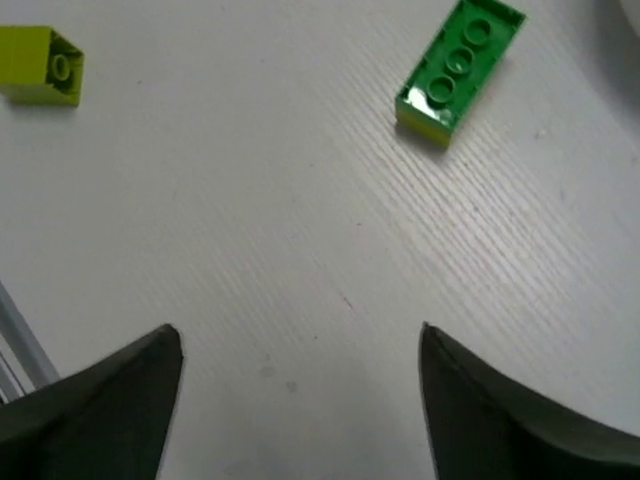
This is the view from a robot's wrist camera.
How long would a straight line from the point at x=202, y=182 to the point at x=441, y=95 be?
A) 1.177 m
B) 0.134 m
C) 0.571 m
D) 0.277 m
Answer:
B
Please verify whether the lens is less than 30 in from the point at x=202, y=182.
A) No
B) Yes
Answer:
B
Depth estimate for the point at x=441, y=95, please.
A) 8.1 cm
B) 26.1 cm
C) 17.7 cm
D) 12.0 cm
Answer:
B
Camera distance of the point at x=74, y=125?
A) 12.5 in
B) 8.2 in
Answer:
A
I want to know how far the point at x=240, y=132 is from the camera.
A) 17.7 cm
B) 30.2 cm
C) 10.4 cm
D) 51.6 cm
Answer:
B
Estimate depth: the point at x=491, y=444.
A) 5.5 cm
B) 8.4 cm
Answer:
B
